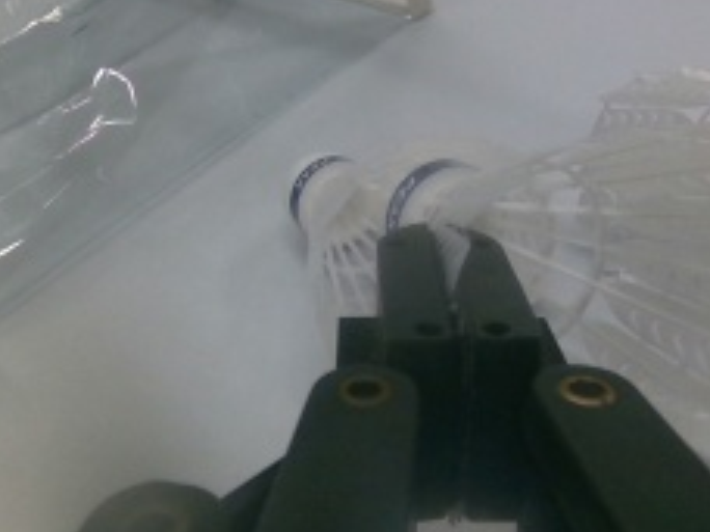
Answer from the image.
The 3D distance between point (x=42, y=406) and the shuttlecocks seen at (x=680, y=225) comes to 16.9 centimeters.
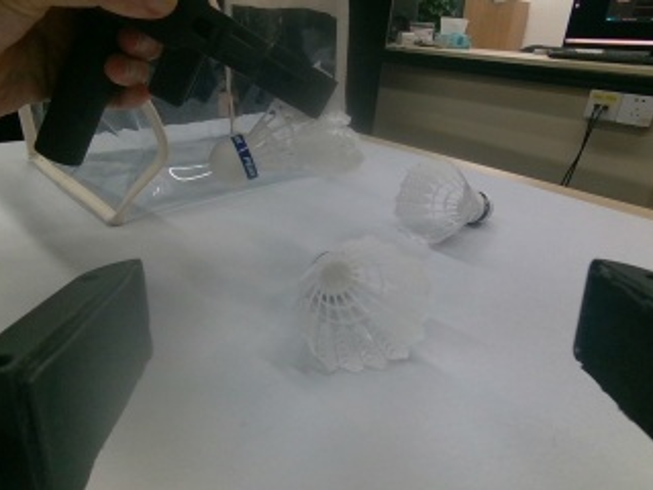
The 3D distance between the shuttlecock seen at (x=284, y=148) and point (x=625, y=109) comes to 140.2 centimeters.
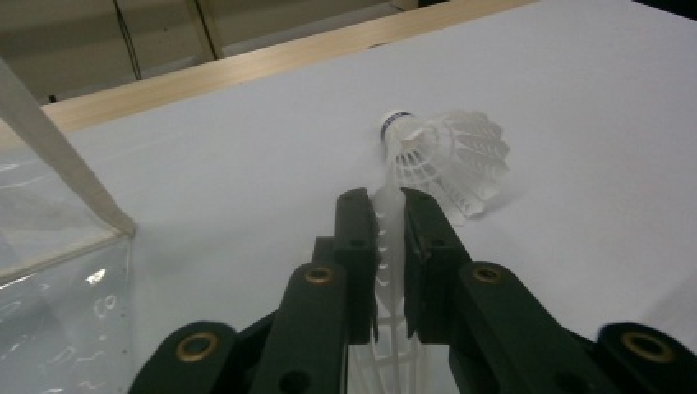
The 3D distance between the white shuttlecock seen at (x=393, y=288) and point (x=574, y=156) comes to 18.3 centimeters.
